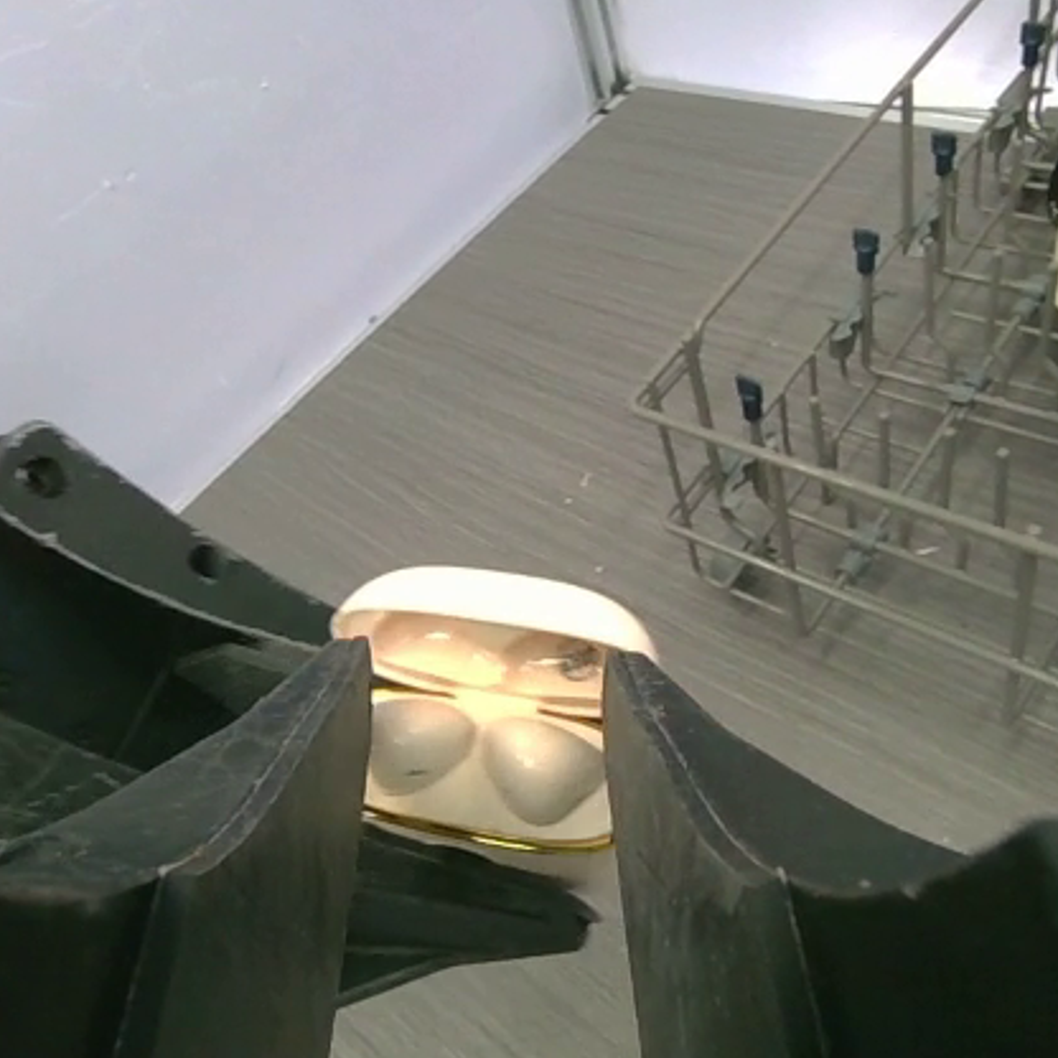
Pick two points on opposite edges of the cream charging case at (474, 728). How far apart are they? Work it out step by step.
Physical span ≈ 4.1 cm
Edges: (452, 839), (506, 572)
Apparent span = √((506 - 452)² + (839 - 572)²) = 272 px
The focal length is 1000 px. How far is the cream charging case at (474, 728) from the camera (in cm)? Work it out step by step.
Distance from the camera = focal length · physical span / apparent span = 1000 · 4.1 / 272 = 15.1 cm
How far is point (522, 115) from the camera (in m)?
0.849
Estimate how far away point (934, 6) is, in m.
0.656
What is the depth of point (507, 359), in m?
0.670
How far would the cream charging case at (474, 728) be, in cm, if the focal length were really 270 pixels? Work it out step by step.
Distance from the camera = focal length · physical span / apparent span = 270 · 4.1 / 272 = 4.1 cm
